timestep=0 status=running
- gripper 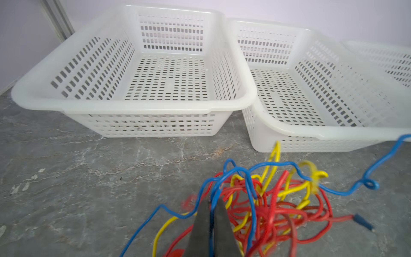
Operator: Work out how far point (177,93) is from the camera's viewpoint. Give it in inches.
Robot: 12.4 inches
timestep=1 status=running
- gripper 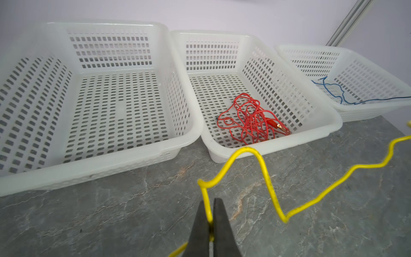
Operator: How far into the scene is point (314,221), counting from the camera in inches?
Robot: 9.8 inches
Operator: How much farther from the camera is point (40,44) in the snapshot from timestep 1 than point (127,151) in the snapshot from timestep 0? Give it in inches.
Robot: 1.9 inches
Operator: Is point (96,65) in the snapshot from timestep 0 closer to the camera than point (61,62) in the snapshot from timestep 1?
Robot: yes
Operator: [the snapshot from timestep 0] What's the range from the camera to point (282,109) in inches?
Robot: 12.8 inches
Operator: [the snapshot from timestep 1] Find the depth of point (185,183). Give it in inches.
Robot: 9.9 inches
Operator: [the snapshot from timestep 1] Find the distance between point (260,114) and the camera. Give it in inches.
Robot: 14.2 inches
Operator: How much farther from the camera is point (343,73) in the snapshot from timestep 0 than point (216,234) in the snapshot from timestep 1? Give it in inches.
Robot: 9.3 inches
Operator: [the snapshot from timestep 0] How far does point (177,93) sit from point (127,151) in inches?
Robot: 5.9 inches
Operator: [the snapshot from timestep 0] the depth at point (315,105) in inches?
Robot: 13.6 inches
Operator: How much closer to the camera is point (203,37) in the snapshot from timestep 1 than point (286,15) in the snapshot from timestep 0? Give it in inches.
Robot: 2.3 inches
